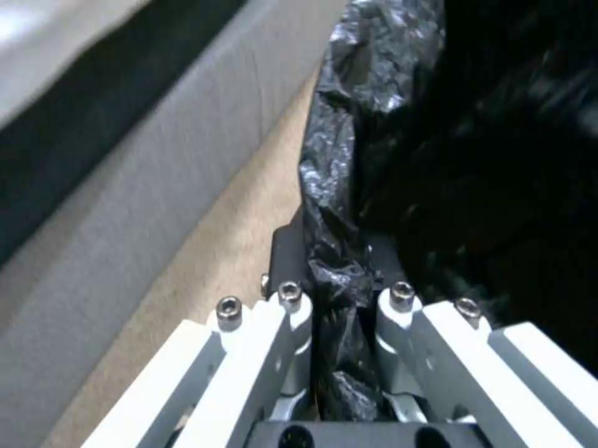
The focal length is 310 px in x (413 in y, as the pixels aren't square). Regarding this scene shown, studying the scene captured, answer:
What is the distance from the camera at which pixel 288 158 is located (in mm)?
568

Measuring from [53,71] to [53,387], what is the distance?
1.088 feet

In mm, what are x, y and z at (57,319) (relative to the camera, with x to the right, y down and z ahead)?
(-298, 90, 372)

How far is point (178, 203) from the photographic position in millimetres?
488

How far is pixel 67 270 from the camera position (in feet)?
1.19

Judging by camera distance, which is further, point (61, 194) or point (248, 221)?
point (248, 221)

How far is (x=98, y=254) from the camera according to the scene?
394 mm

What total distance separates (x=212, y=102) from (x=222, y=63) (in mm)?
45

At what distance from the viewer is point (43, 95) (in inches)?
9.03

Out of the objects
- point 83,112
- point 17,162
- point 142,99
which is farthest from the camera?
point 142,99

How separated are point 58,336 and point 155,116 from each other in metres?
0.24

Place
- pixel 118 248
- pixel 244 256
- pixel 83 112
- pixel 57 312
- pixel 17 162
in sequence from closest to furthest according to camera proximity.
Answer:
pixel 17 162 < pixel 83 112 < pixel 57 312 < pixel 118 248 < pixel 244 256

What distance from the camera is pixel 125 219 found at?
415mm

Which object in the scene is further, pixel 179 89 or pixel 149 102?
pixel 179 89

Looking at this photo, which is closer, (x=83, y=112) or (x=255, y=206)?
(x=83, y=112)

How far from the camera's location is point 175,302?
492 millimetres

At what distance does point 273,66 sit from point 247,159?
0.13 meters

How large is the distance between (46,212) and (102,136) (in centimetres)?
7.0

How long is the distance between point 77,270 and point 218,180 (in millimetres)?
236

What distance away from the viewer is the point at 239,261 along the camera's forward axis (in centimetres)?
48.4

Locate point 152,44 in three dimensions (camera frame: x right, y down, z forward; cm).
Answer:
(-15.0, -13.8, 31.2)

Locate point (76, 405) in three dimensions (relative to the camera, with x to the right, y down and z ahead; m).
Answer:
(-0.316, 0.196, 0.430)

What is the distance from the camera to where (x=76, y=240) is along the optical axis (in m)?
0.36
